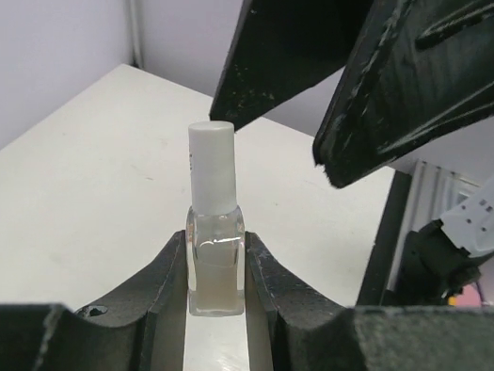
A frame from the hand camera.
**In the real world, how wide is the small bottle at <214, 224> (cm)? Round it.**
2 centimeters.

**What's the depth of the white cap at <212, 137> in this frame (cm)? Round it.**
12 centimeters.

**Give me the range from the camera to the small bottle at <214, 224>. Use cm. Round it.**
12 centimeters.

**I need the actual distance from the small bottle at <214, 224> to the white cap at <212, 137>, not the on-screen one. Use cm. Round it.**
3 centimeters.

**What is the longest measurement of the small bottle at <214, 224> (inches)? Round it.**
3 inches.

